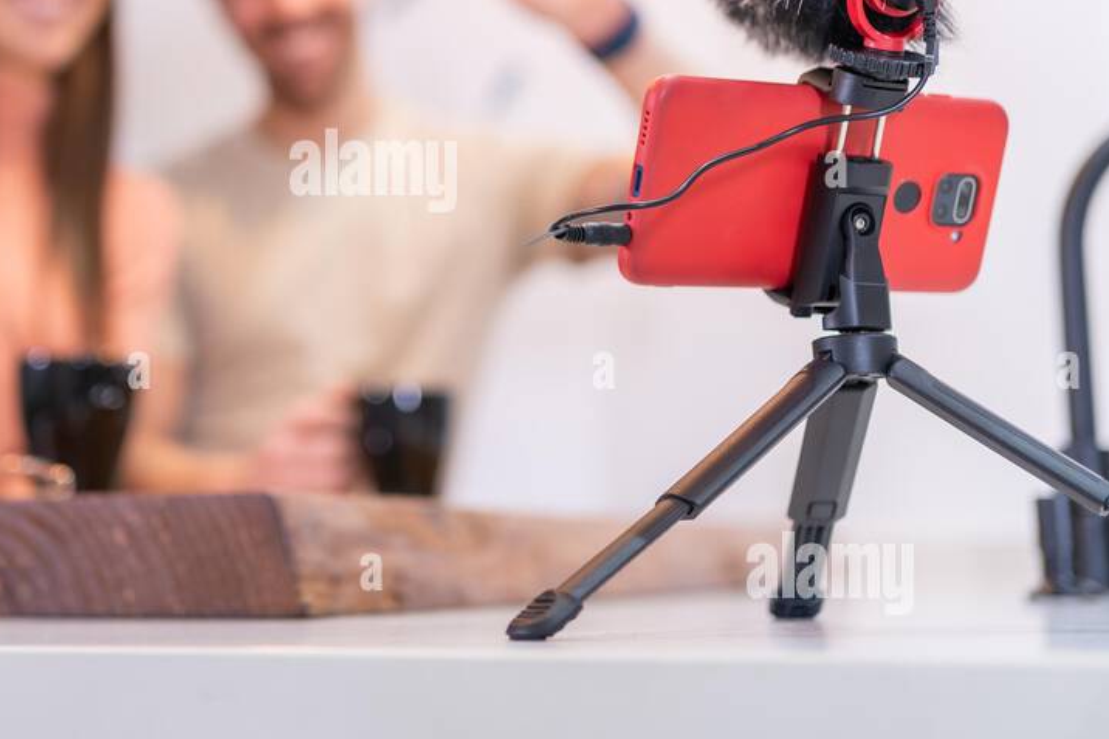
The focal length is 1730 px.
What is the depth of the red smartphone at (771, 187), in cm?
73.6
